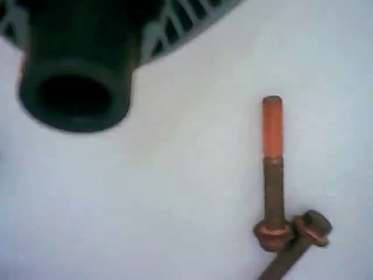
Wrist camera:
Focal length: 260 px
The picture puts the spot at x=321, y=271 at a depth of 22.5 centimeters.
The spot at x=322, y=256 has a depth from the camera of 22.8 centimeters.
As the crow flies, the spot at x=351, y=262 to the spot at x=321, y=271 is 2.8 centimeters.
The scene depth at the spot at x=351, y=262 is 22.7 centimeters.
